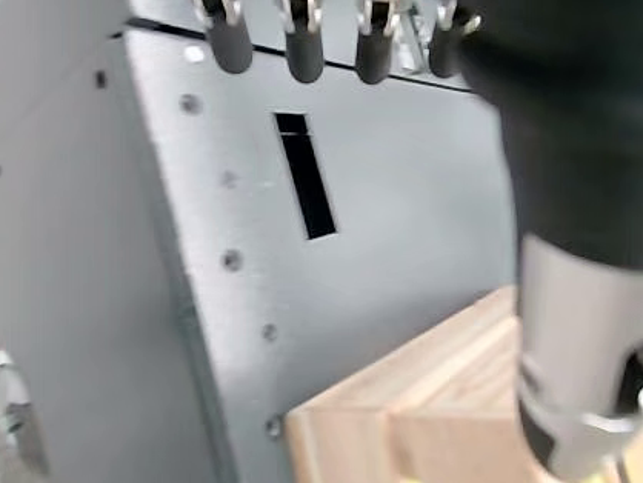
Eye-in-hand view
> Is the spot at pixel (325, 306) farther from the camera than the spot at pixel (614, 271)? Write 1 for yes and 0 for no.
1
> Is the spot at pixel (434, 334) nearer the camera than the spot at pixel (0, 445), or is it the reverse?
spot at pixel (434, 334)
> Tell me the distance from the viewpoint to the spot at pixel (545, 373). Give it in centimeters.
8.3
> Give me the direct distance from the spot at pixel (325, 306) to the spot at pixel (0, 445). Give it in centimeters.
45.4
